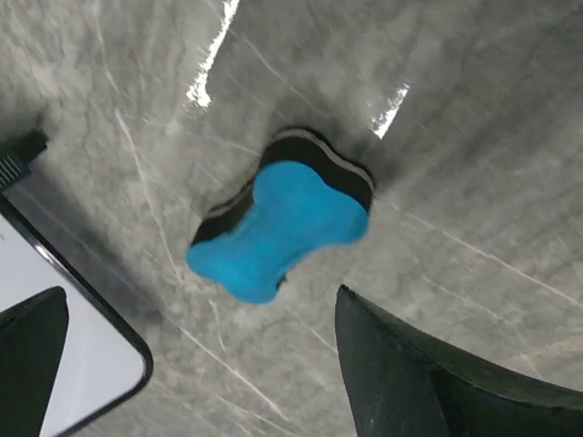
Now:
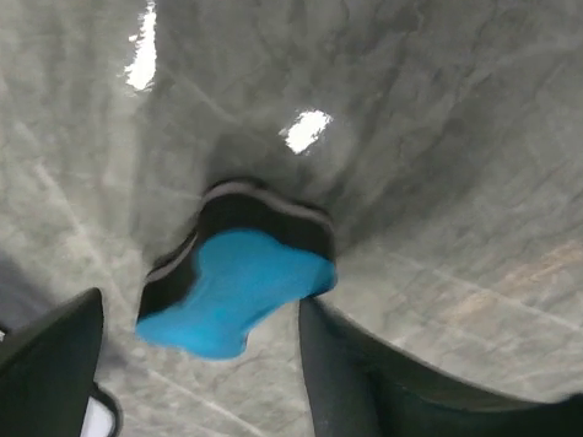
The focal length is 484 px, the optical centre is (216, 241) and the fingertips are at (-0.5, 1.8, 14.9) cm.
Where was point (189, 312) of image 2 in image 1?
[237, 242]
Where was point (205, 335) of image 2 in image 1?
[245, 272]
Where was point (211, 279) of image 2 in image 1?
[262, 208]
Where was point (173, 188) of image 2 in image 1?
[225, 138]
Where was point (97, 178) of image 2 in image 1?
[163, 125]
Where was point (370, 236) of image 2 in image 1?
[389, 193]
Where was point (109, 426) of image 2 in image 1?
[140, 373]
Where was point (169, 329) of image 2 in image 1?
[216, 258]
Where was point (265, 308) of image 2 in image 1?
[301, 249]
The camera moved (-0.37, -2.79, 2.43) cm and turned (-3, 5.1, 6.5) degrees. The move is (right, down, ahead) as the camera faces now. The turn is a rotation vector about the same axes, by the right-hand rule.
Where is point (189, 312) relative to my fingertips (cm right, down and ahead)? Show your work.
Same point in image 1: (237, 242)
Lens distortion: small
Corrected for the turn = (237, 242) rotated by (3, -5.1, -6.5) degrees = (193, 217)
Parallax in y = 217 - 312 = -95 px
Pixels from centre = 217 - 241 = -24 px
Depth = (focal length * move down - pixels from centre * move ahead) / parallax = (484 * (-2.79) - (-24) * 2.43) / (-95) = (-1350.36 - (-58.32)) / (-95) = -1292.04 / (-95) = 13.6 cm
Right of the camera = (x - centre x) * depth / focal length = (189 - 216) * 13.6 / 484 = -0.8 cm
Down from the camera = (y - centre y) * depth / focal length = (312 - 241) * 13.6 / 484 = 2.0 cm
Offset = (right, down, depth) - fingertips = (-0.8, 2.0, 13.6) - (-0.5, 1.8, 14.9) = (-0.3, 0.2, -1.3) cm
Would closing now pinch that exact spot? yes
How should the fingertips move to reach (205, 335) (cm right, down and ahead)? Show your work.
Same point in image 1: (245, 272)
Lens distortion: small
Corrected for the turn = (245, 272) rotated by (3, -5.1, -6.5) degrees = (204, 246)
Parallax in y = 246 - 335 = -89 px
Pixels from centre = 246 - 241 = 5 px
Depth = (focal length * move down - pixels from centre * move ahead) / parallax = (484 * (-2.79) - 5 * 2.43) / (-89) = (-1350.36 - 12.15) / (-89) = -1362.51 / (-89) = 15.3 cm
Right of the camera = (x - centre x) * depth / focal length = (205 - 216) * 15.3 / 484 = -0.3 cm
Down from the camera = (y - centre y) * depth / focal length = (335 - 241) * 15.3 / 484 = 3.0 cm
Offset = (right, down, depth) - fingertips = (-0.3, 3.0, 15.3) - (-0.5, 1.8, 14.9) = (0.2, 1.2, 0.4) cm
Would closing now pinch that exact spot? maybe
